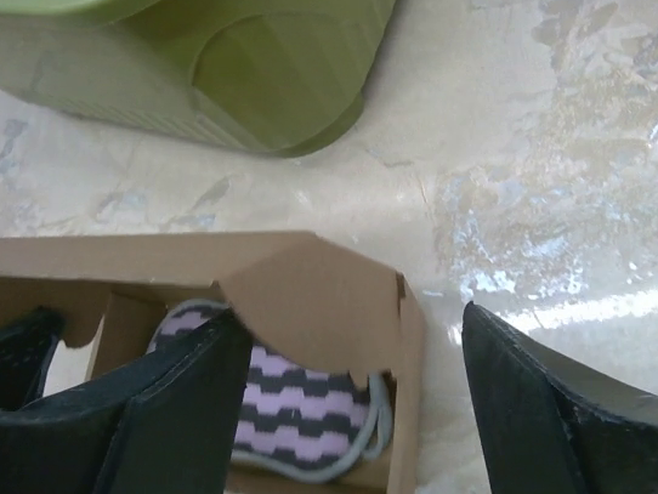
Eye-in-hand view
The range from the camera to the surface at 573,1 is 28.4 cm.
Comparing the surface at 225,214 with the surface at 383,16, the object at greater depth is the surface at 225,214.
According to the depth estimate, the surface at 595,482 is 6.3 cm from the camera.
